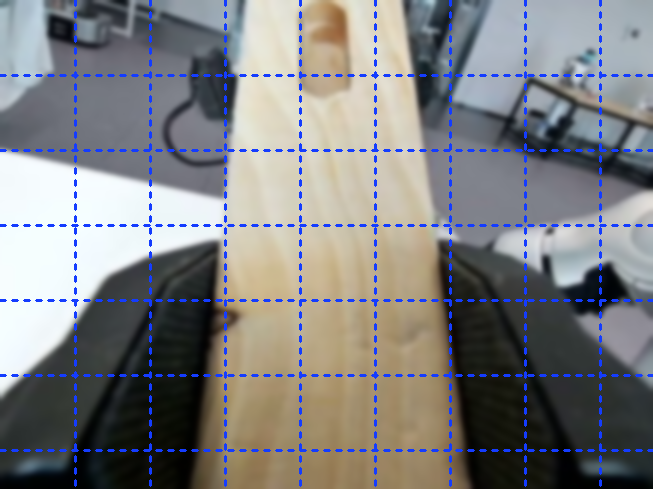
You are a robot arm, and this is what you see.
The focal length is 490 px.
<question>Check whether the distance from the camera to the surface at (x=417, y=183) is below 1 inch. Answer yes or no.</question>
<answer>No</answer>
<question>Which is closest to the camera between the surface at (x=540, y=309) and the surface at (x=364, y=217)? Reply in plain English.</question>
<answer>In this photo, of the surface at (x=540, y=309) and the surface at (x=364, y=217), the one closer to the camera is the surface at (x=540, y=309).</answer>
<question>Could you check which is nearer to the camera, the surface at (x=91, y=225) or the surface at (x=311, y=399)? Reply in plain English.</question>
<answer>The nearer to the camera, of the surface at (x=91, y=225) and the surface at (x=311, y=399), is the surface at (x=311, y=399).</answer>
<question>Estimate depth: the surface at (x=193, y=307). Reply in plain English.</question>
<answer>Looking through the camera, the surface at (x=193, y=307) is about 3.1 inches away.</answer>
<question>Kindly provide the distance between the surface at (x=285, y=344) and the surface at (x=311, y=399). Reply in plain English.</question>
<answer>The surface at (x=285, y=344) and the surface at (x=311, y=399) are 0.4 inches apart.</answer>
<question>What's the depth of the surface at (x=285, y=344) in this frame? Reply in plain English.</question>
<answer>The surface at (x=285, y=344) lies at roughly 3.1 inches from the camera.</answer>
